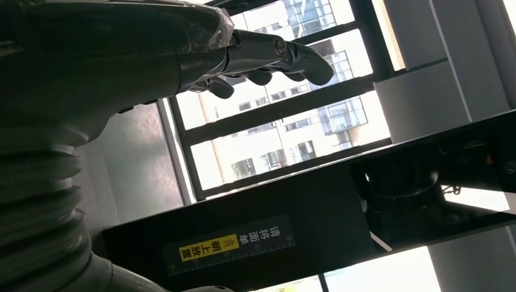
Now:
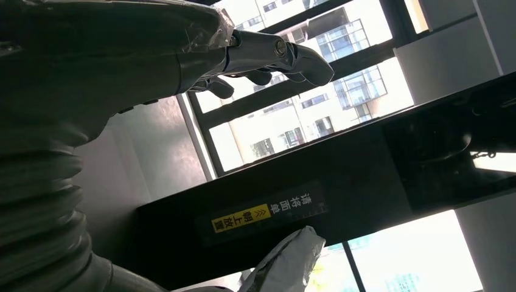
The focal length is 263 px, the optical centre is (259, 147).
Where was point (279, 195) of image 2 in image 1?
[249, 226]
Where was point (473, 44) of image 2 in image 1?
[445, 85]
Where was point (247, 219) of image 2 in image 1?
[215, 248]
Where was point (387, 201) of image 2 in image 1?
[353, 238]
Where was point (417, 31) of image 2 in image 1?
[395, 69]
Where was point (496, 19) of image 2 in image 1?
[464, 65]
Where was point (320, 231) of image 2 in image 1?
[287, 264]
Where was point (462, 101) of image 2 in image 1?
[424, 147]
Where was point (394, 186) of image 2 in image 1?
[360, 224]
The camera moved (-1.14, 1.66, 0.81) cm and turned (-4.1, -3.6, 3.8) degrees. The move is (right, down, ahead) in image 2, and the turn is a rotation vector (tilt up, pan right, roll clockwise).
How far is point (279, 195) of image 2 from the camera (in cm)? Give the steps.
Same point in image 1: (249, 226)
Lens distortion: small
Corrected for the turn = (249, 226) rotated by (4.1, 3.6, -3.8) degrees = (270, 206)
Disparity in y = 206 - 195 = 11 px
Pixels from centre = 206 - 147 = 59 px
Depth = (focal length × move down - pixels from centre × move ahead) / disparity = (263 × 1.66 - 59 × 0.81) / 11 = (436.58 - 47.79) / 11 = 388.79 / 11 = 35.3 cm
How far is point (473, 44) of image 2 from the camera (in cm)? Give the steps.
Same point in image 1: (445, 85)
Lens distortion: small
Corrected for the turn = (445, 85) rotated by (4.1, 3.6, -3.8) degrees = (470, 47)
Disparity in x = 470 - 473 = -3 px, too small to triangulate
Depth ≈ 146.0 cm
